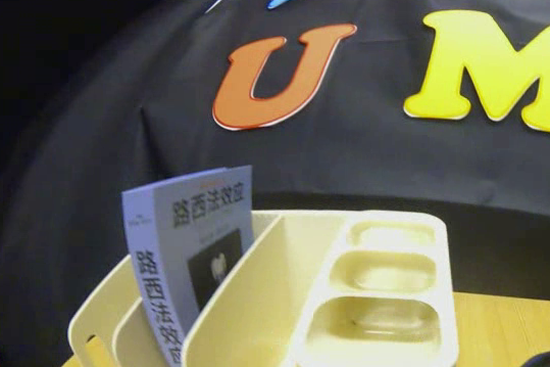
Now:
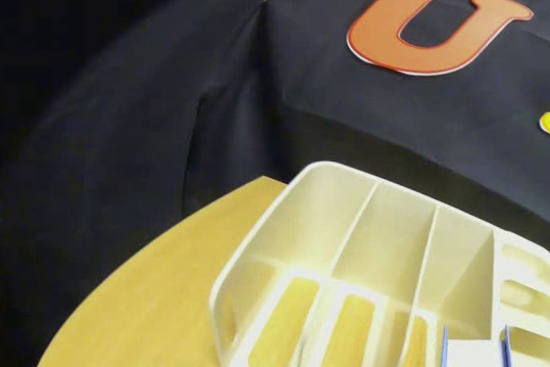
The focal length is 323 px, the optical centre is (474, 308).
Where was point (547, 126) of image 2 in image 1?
[414, 111]
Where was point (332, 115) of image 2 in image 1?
hidden
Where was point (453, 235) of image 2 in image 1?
[315, 238]
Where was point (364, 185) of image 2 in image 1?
hidden
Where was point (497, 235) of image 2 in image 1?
[353, 217]
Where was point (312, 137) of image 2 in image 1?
hidden
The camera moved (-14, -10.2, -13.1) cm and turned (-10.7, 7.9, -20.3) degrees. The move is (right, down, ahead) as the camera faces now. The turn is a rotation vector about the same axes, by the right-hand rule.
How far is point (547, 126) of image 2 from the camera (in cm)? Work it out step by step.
In image 1: (414, 111)
Lens distortion: too large to triangulate
Estimated depth ≈ 49.1 cm
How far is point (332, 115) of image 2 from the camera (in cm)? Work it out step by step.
In image 1: hidden, so can't triangulate
Estimated depth ≈ 45.3 cm
